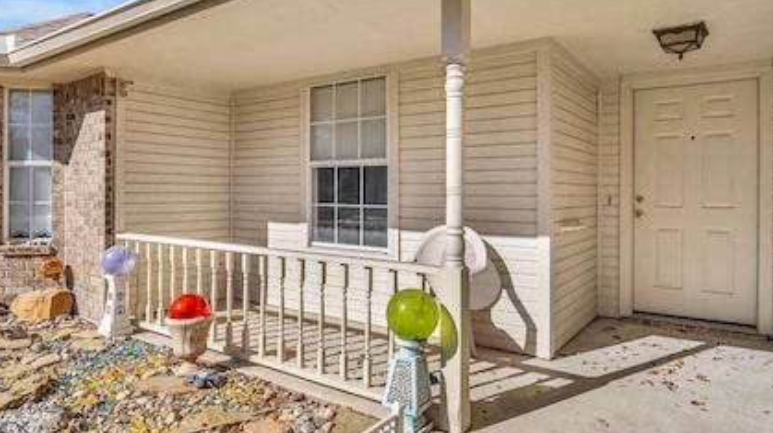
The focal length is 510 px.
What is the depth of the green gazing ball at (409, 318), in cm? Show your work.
Edges: (413, 287), (413, 341)
True size: about 30.2 cm
Size in the image = 341 - 287 = 54 px
Distance from the camera = focal length * true size / size in the image = 510 * 30.2 / 54 = 285.2 cm
